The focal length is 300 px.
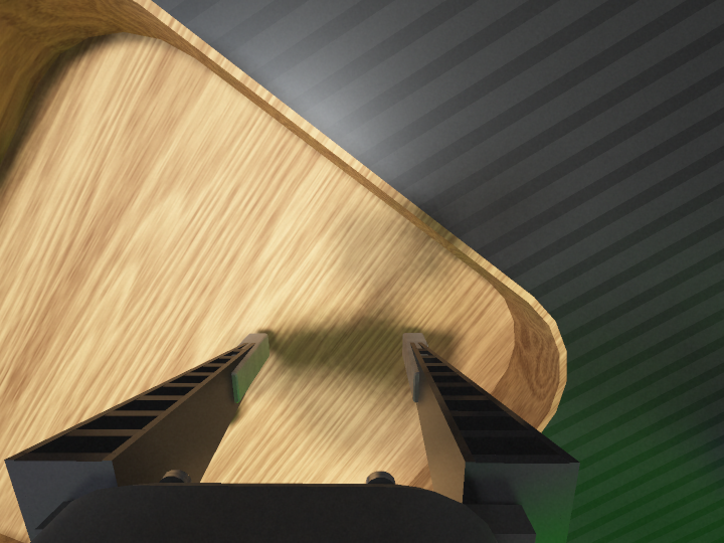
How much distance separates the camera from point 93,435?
0.205ft

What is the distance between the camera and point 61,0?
9.3 cm

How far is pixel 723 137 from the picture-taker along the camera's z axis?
136 millimetres

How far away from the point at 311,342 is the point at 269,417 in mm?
48

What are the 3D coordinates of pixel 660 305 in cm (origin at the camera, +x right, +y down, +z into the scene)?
(15.6, 1.8, 15.4)

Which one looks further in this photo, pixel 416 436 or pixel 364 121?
pixel 416 436

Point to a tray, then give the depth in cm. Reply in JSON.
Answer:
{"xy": [220, 251], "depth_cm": 13.2}

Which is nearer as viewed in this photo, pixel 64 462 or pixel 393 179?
pixel 64 462

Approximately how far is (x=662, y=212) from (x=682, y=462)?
0.514 feet

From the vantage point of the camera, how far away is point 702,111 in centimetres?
13.3

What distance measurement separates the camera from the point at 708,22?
125 millimetres

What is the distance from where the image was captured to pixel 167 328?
139 mm

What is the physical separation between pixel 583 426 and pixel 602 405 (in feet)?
0.053

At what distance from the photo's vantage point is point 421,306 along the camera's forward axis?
0.471 feet

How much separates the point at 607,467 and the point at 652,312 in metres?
0.098

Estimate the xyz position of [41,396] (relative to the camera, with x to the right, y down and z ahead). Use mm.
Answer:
(-155, 61, 143)

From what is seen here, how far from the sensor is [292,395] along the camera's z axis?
150mm

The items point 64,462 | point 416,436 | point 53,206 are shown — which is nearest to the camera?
point 64,462
